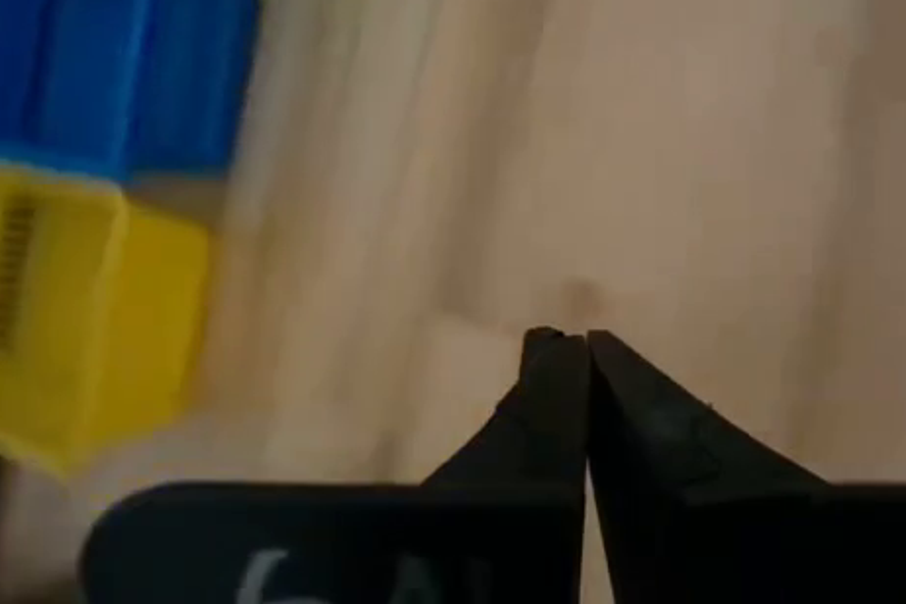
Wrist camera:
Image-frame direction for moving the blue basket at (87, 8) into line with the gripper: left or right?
right
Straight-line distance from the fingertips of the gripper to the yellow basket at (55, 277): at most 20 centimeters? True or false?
false
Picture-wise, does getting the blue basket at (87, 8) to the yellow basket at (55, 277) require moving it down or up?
down
